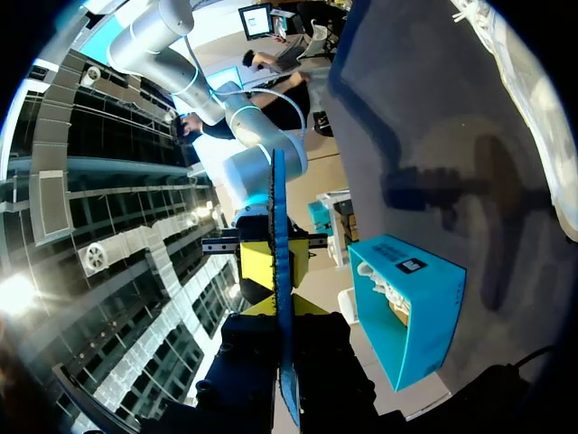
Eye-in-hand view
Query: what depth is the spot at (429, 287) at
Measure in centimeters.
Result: Roughly 23.8 centimeters.
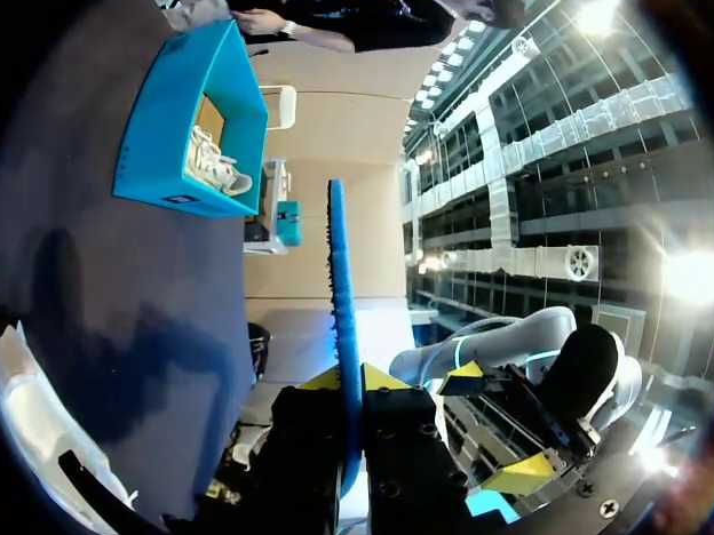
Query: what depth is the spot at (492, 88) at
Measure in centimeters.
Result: Roughly 327.3 centimeters.
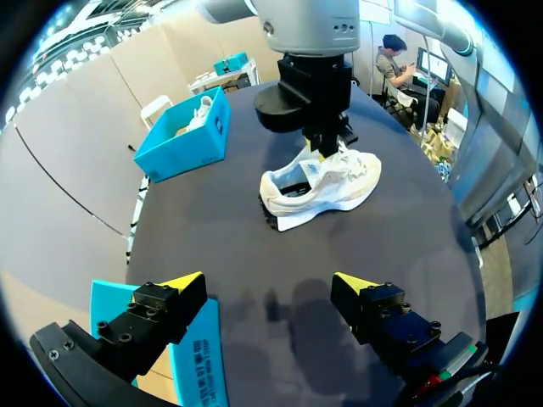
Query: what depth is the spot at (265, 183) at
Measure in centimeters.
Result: Roughly 30.2 centimeters.
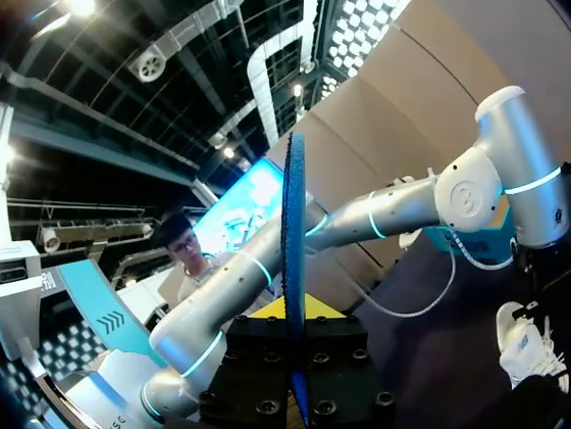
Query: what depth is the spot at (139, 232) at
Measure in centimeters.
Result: Roughly 565.7 centimeters.
